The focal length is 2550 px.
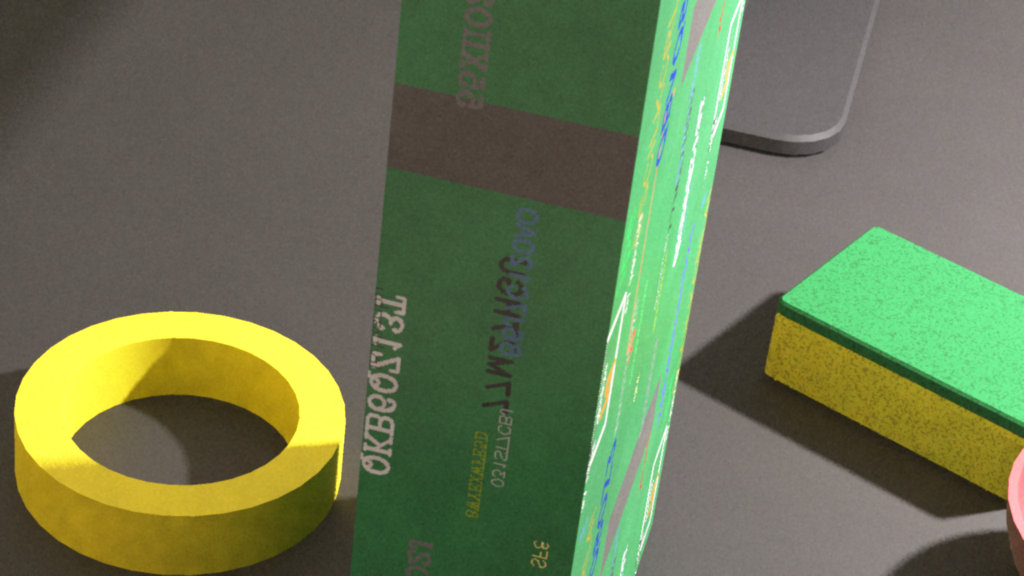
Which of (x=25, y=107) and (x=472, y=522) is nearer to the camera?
(x=472, y=522)

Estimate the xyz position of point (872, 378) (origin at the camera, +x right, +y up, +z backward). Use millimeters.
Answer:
(123, -31, -873)

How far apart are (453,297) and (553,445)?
4.4 centimetres

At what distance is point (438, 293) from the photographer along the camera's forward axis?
0.572 meters

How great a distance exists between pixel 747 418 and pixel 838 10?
0.945 feet

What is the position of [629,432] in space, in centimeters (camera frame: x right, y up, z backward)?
(3.1, -3.8, -67.3)

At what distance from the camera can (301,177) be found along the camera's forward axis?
3.211 ft

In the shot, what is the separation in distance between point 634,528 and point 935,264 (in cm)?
20.4

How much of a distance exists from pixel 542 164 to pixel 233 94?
493 millimetres

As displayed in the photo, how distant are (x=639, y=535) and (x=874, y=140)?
0.310 m

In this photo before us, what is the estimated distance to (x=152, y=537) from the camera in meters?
0.780

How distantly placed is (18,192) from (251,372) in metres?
0.154

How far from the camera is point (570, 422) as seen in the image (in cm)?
58.3

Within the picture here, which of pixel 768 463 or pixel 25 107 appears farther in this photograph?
pixel 25 107

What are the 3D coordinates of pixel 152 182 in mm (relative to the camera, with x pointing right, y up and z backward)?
(-136, 40, -965)

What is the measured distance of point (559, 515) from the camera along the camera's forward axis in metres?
0.599

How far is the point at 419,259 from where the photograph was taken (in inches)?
22.38

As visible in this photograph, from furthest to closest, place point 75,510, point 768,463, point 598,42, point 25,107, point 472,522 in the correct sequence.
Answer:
point 25,107
point 768,463
point 75,510
point 472,522
point 598,42

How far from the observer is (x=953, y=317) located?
88.8cm

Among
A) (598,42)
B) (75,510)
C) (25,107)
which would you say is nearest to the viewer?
(598,42)

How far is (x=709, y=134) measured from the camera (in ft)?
2.308

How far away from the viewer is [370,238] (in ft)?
3.117

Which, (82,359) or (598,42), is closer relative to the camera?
(598,42)
